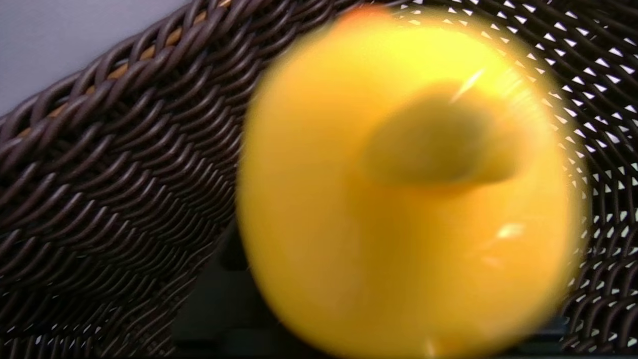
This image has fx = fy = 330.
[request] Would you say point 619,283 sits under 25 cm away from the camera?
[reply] Yep
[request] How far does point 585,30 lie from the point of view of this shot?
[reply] 13.4 cm
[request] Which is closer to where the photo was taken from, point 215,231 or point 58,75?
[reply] Point 58,75
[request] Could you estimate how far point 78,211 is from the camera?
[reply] 11.1 cm
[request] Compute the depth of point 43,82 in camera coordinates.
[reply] 9.5 cm
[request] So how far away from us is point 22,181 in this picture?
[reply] 9.2 cm
